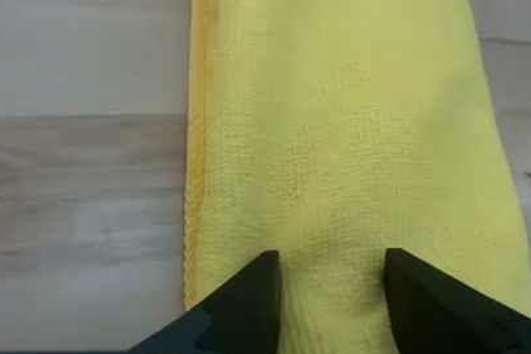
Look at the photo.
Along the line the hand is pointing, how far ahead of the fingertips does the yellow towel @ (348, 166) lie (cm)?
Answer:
2.0 cm
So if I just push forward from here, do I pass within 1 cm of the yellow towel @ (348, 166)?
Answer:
no
